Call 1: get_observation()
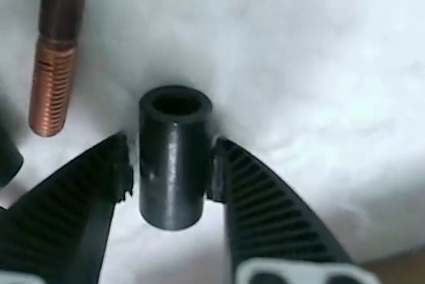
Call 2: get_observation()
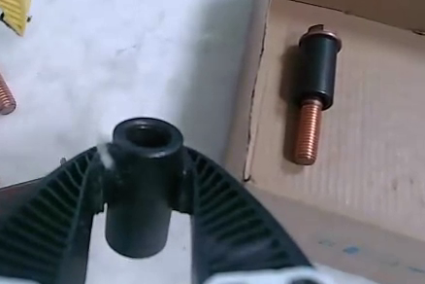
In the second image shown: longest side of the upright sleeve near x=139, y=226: 0.04 m.
